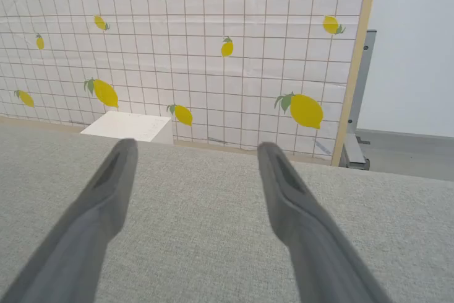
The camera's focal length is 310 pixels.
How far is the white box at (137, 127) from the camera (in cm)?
93.4
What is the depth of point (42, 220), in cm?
24.4
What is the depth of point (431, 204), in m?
0.245
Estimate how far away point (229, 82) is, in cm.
80.3
